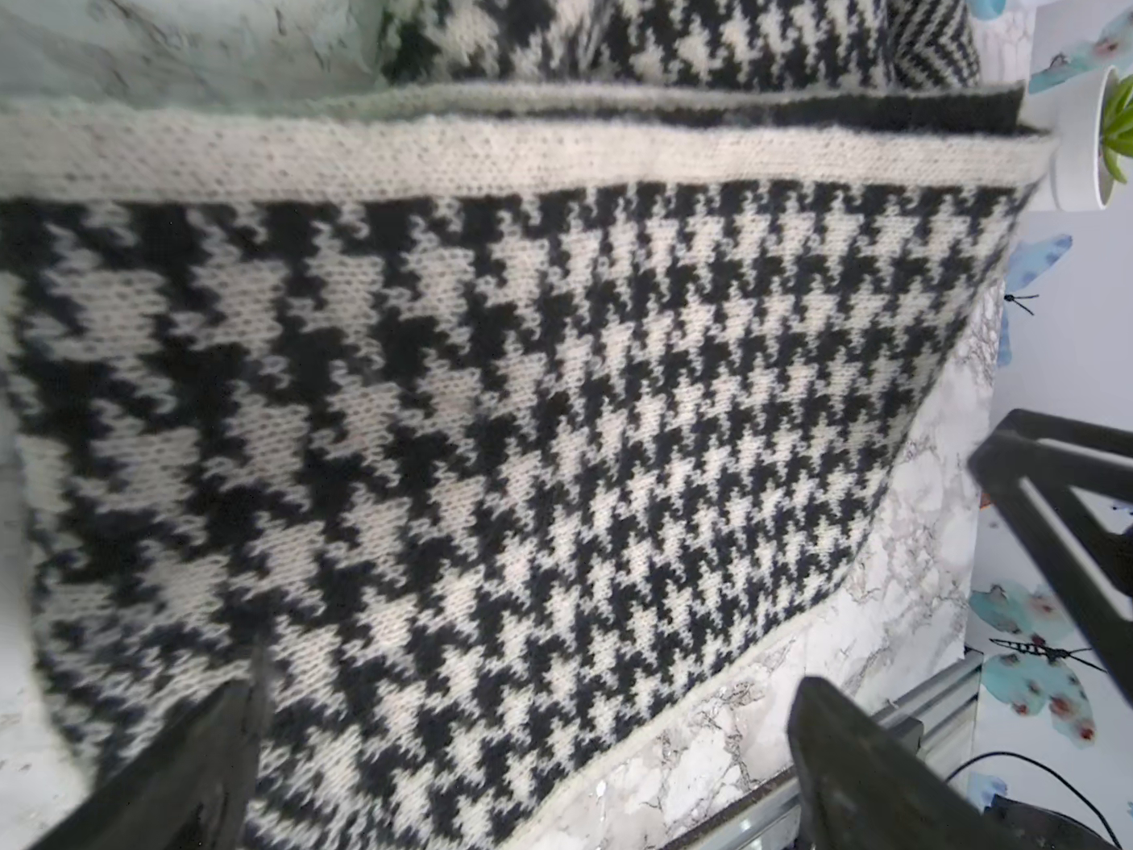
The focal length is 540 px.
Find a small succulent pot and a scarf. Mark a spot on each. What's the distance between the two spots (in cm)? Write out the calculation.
Small succulent pot: pixel (1108, 135), depth ≈ 38.2 cm
Scarf: pixel (486, 402), depth ≈ 14.8 cm
Difference in the image plane ≈ 46.2 cm
Depth difference = 38.2 - 14.8 = 23.4 cm
Straight-line distance = √(difference in the image plane² + depth difference²) = √(46.2² + 23.4²) = 51.8 cm
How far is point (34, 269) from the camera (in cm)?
9.7
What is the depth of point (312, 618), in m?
0.138
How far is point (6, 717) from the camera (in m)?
0.125
